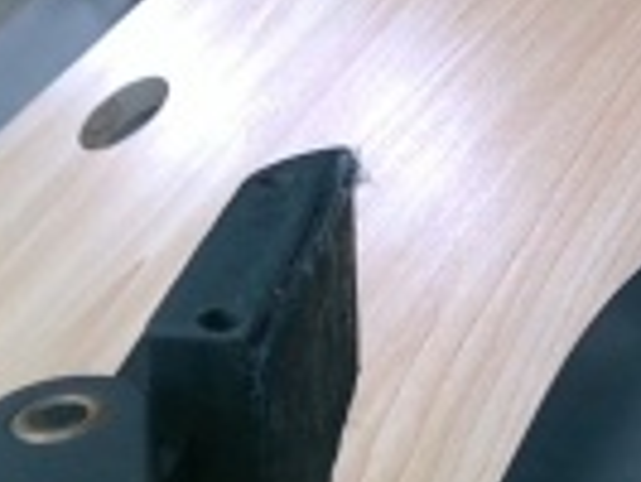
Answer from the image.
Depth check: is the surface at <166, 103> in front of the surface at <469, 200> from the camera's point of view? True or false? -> False
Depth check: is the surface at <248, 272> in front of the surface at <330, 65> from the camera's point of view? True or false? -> True
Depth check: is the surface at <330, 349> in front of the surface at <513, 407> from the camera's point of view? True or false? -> True
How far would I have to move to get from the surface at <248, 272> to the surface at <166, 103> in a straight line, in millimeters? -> Best guess: 433 millimeters.
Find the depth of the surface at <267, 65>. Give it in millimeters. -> Approximately 482 millimeters.
